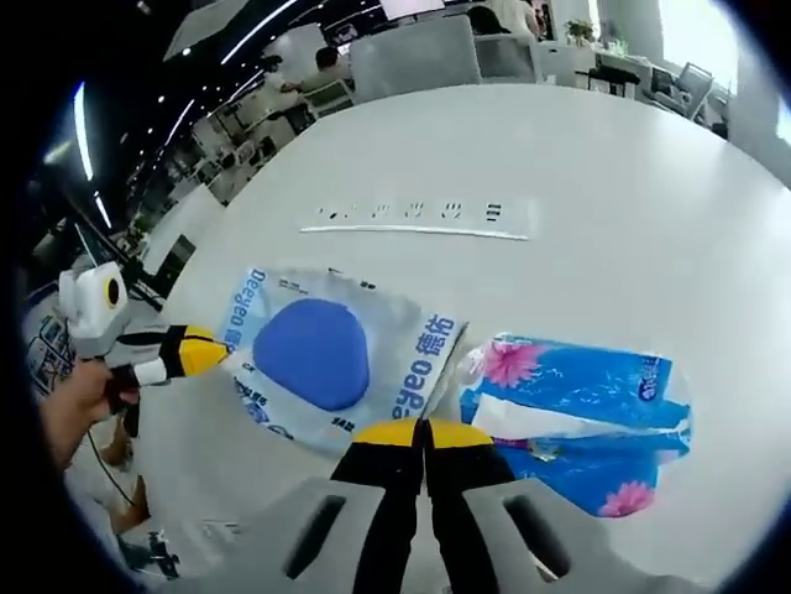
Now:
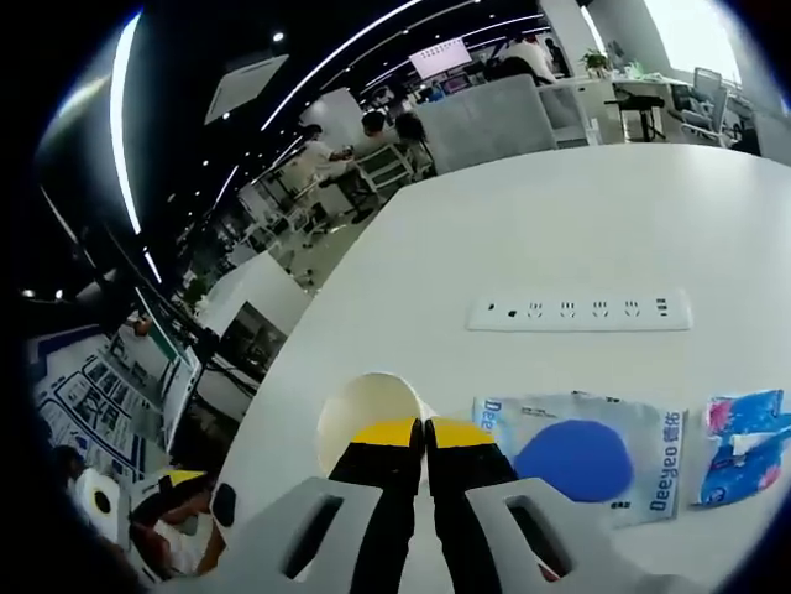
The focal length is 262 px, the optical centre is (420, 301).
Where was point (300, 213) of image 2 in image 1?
[248, 146]
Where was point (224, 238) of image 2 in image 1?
[174, 175]
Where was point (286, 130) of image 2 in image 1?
[247, 63]
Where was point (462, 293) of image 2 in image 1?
[309, 202]
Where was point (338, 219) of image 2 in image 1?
hidden
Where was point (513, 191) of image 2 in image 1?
[404, 116]
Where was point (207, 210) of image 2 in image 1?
[158, 147]
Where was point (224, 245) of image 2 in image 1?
[173, 182]
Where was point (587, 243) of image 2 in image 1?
[441, 155]
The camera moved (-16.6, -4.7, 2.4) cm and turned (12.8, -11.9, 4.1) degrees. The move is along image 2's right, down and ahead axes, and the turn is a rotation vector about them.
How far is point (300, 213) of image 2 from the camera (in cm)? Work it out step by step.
Match in image 1: (248, 146)
Lens distortion: too large to triangulate
Depth: about 380.5 cm
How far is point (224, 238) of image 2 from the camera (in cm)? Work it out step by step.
Match in image 1: (174, 175)
Lens distortion: too large to triangulate
Depth: about 415.0 cm
